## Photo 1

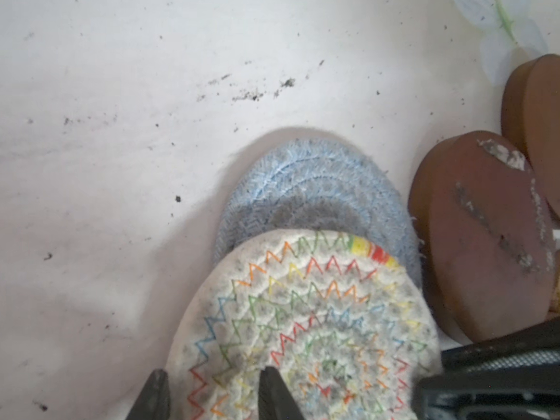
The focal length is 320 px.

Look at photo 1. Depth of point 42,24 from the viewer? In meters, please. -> 0.091 m
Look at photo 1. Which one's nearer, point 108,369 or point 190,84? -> point 108,369
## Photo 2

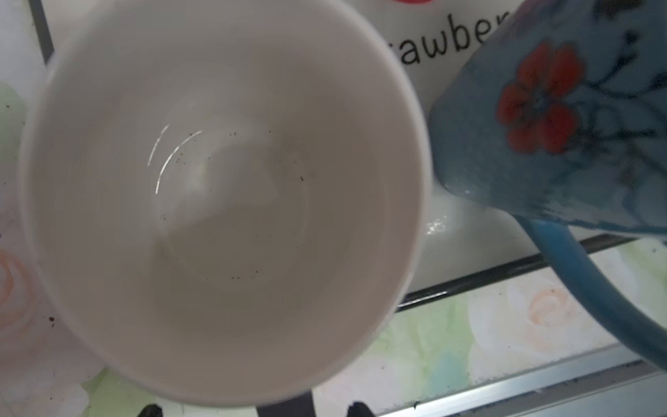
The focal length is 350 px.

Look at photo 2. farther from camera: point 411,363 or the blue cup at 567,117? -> point 411,363
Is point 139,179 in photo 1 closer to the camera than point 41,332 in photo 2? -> yes
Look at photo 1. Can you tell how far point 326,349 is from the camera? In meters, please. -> 0.120 m
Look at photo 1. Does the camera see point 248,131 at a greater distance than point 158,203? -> yes
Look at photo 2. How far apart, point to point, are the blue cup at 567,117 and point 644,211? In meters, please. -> 0.025 m
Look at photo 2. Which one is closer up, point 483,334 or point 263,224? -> point 263,224
